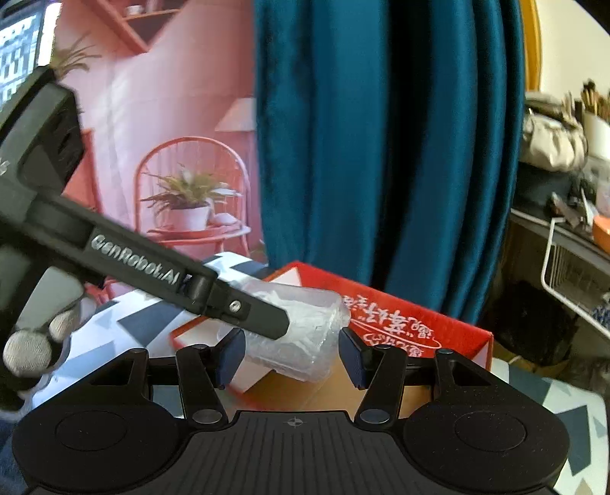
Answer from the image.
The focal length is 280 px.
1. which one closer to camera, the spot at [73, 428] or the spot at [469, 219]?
the spot at [73, 428]
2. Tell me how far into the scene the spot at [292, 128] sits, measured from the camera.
17.6 in
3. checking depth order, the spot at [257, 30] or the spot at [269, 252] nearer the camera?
the spot at [257, 30]
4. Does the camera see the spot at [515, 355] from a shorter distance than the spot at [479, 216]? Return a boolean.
false
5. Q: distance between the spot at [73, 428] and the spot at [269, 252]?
24.5 in
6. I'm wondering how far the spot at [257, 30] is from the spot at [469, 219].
18.6 in
